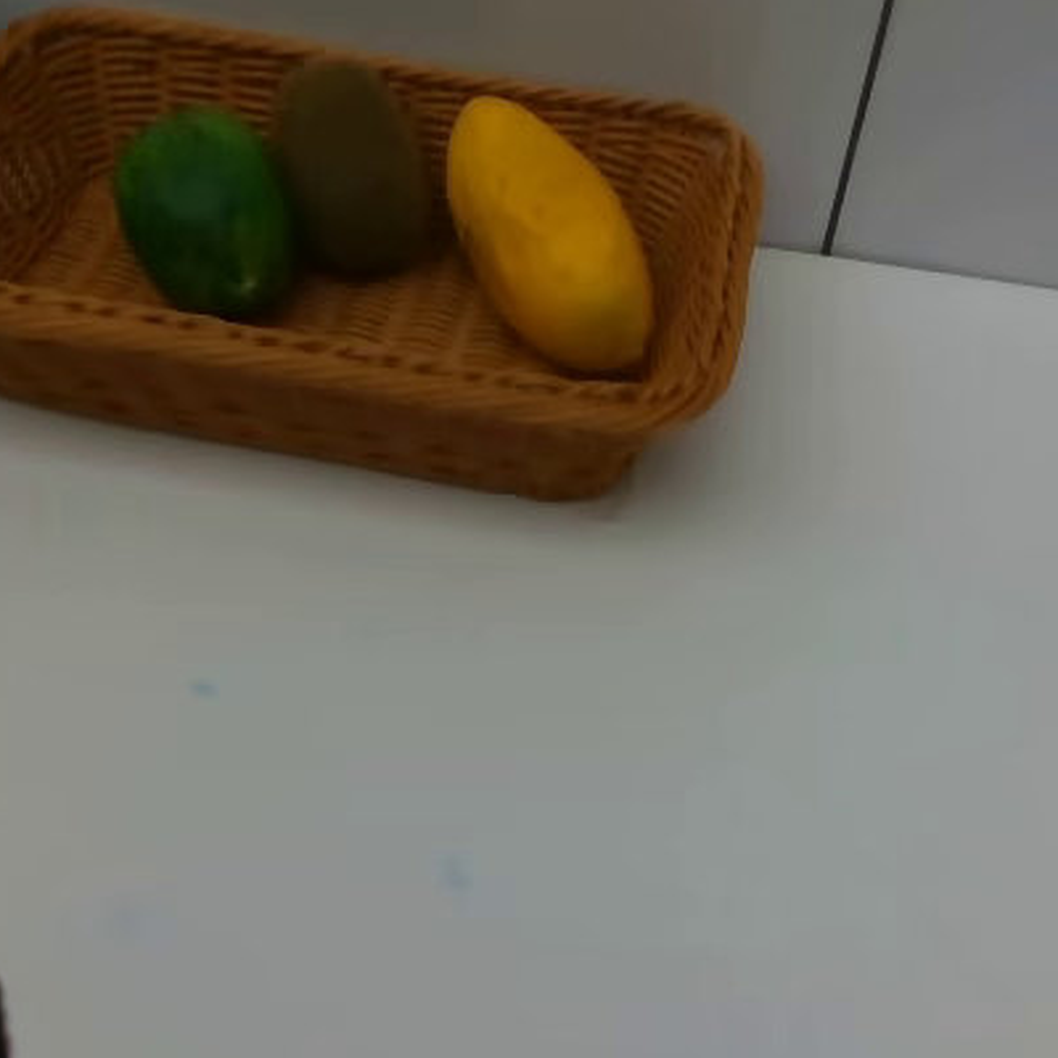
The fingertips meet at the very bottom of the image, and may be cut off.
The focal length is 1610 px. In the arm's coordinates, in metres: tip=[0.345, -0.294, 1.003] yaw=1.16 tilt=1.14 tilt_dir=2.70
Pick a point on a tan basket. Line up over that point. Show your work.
Tan basket: at (543, 437)
Where the gripper would land: below the image
Error right in the image ≈ 0.031 m
Error up in the image ≈ 0.341 m
Image right, in the arm's axes = (cos(yaw), sin(yaw)) = (cos(1.16), sin(1.16)) = (0.399, 0.917)
Image up, in the arm's axes = (-sin(yaw), cos(yaw)) = (-0.917, 0.399)
Move = error right * image right + error up * image up = 0.031 * (0.399, 0.917) + 0.341 * (-0.917, 0.399) = (-0.300, 0.164) m
New position = tip + move = (0.345, -0.294) + (-0.300, 0.164) = (0.045, -0.130) m
Length of the move = sqrt((-0.300)^2 + 0.164^2) = 0.342 m
Lined up to begin with (within 0.02 m)? 0.342 >= 0.02, so no
